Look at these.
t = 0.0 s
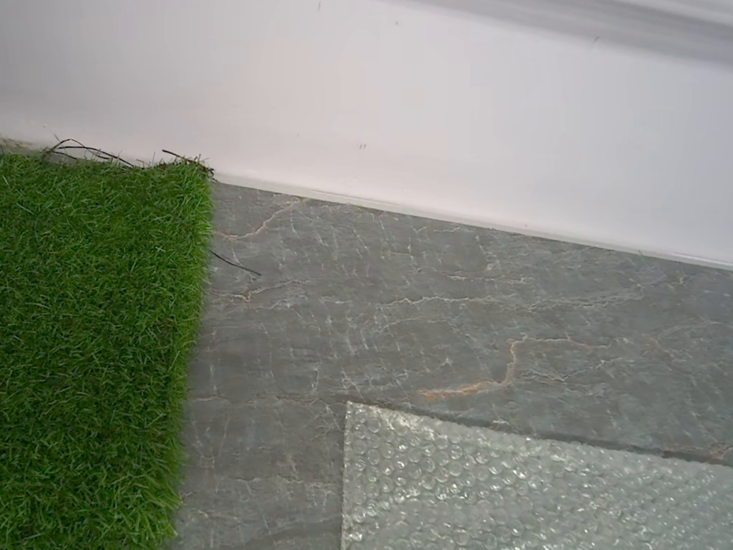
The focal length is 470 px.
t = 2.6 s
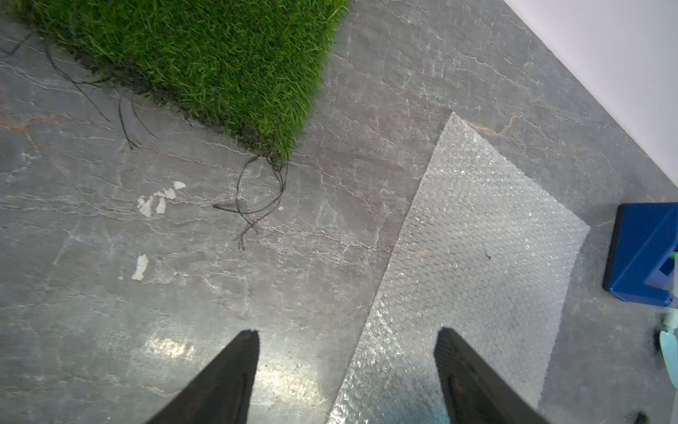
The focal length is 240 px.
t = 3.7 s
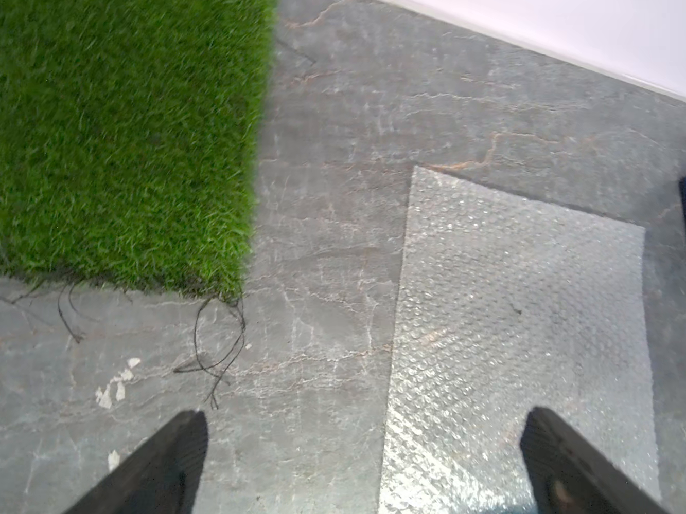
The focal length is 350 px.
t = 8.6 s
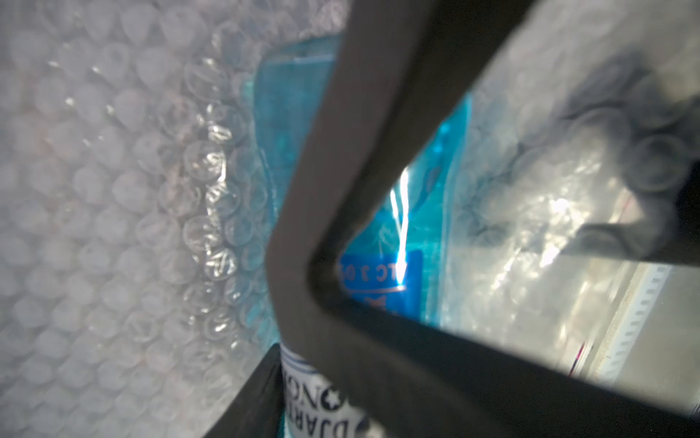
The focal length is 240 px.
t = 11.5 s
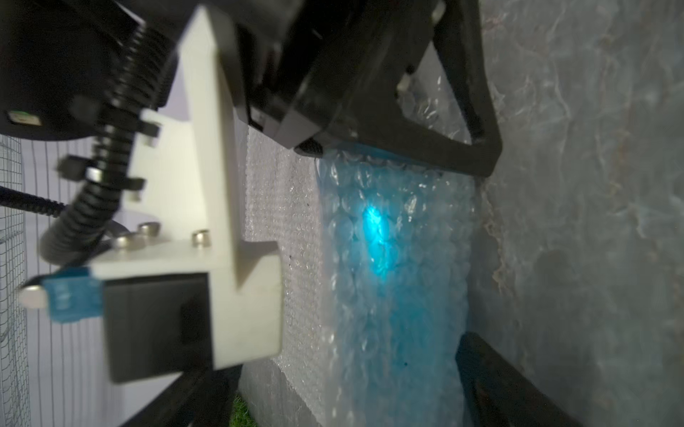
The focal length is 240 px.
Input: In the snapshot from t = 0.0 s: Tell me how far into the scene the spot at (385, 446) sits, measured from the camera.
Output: around 33.4 centimetres
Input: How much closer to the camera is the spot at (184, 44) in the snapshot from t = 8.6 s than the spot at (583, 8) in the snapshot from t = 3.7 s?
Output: 32.9 centimetres
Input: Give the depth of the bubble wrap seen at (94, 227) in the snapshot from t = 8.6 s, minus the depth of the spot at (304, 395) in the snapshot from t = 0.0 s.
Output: -26.8 centimetres
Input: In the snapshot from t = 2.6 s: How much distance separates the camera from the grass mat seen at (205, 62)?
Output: around 18.9 centimetres
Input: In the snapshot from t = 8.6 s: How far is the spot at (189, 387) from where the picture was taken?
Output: around 9.9 centimetres
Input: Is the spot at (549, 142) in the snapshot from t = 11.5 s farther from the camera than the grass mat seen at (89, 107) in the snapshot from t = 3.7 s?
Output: no
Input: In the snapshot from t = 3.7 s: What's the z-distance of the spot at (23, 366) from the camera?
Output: around 26.7 centimetres
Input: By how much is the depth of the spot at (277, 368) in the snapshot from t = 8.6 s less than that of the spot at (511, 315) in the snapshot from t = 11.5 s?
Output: 3.2 centimetres
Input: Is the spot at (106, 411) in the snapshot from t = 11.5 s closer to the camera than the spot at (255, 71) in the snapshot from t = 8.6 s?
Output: no
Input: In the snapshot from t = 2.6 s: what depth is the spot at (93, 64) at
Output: around 17.5 centimetres
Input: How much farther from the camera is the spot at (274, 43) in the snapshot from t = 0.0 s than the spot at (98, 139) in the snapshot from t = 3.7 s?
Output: 12.8 centimetres
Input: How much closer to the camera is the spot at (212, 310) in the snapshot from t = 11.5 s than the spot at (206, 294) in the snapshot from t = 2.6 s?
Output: 13.3 centimetres
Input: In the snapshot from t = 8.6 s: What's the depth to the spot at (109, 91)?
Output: around 7.0 centimetres
